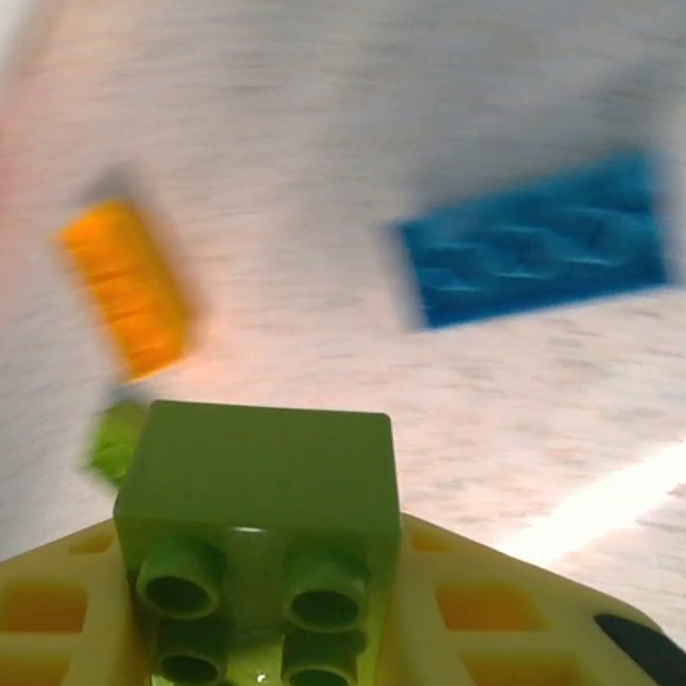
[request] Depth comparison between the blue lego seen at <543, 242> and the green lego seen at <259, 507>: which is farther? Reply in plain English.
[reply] the blue lego
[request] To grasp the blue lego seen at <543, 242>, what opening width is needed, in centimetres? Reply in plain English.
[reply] Approximately 3.1cm.
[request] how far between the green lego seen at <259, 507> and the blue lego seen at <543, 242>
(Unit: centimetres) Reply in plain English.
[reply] Close to 11.5cm.
